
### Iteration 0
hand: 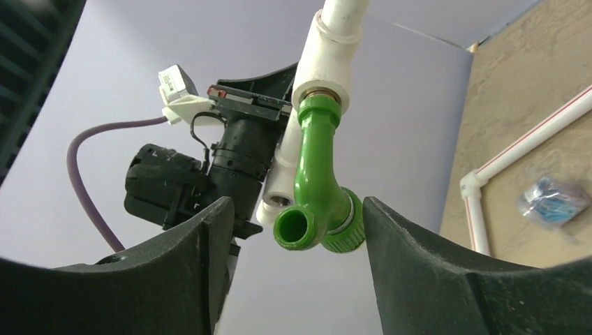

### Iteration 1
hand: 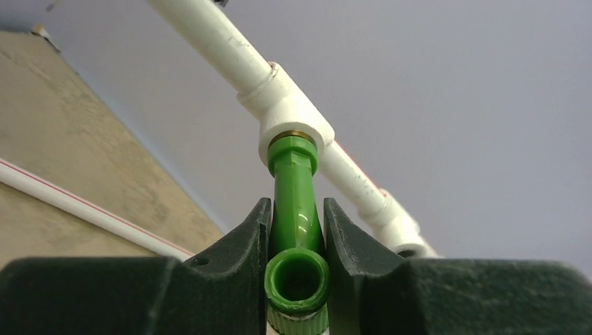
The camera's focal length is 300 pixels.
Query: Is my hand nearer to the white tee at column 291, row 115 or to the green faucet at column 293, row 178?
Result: green faucet
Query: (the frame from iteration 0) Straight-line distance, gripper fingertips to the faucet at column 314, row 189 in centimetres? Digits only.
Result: 1.2
